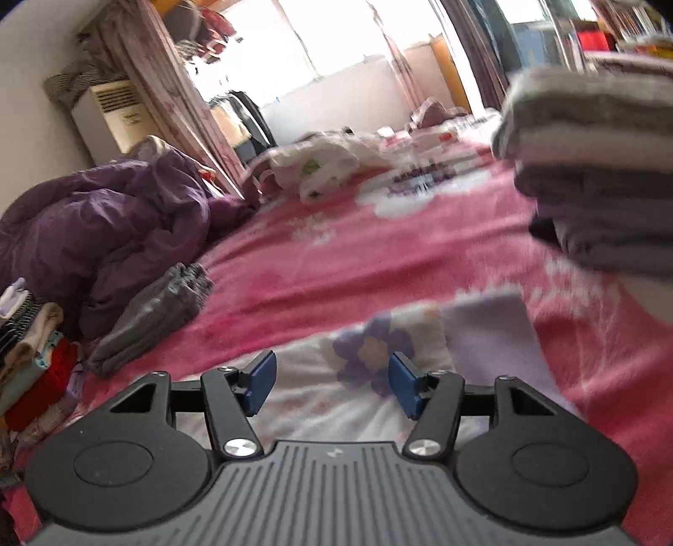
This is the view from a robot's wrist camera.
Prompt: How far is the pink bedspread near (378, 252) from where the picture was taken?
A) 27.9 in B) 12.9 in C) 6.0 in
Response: B)

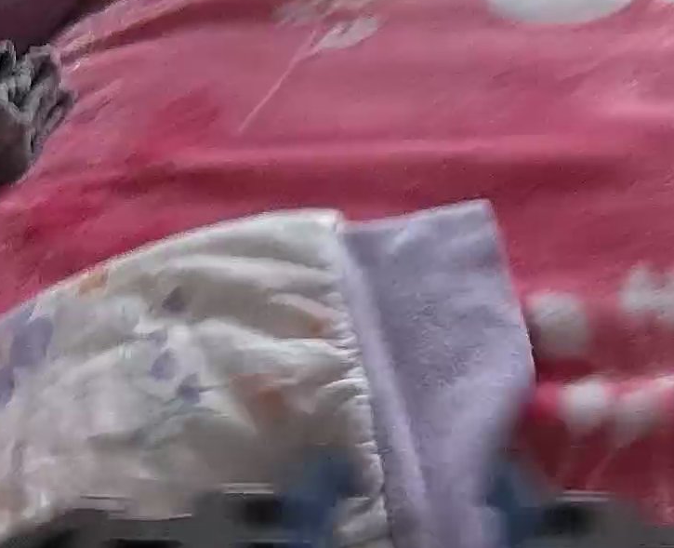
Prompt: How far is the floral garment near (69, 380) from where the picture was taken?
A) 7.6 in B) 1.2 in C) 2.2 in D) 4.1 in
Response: A)

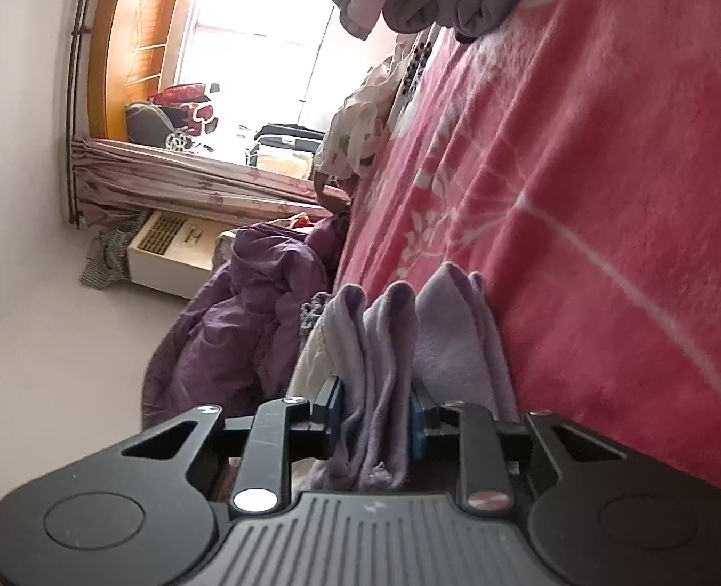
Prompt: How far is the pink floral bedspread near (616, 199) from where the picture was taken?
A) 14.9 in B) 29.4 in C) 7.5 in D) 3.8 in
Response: D)

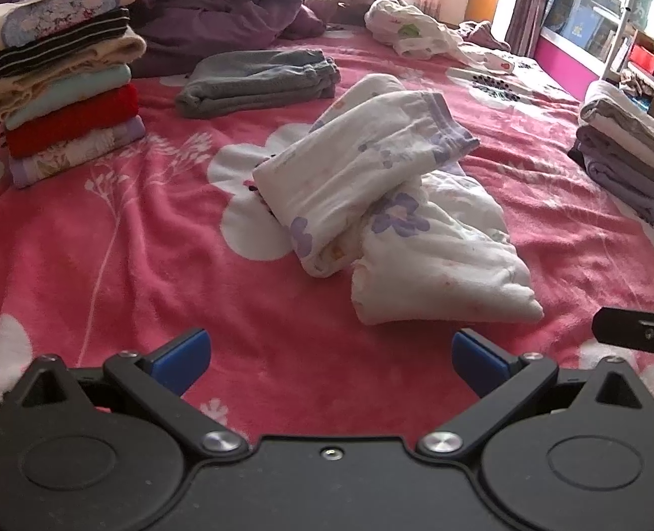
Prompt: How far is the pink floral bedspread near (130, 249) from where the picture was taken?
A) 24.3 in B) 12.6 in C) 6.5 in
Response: B)

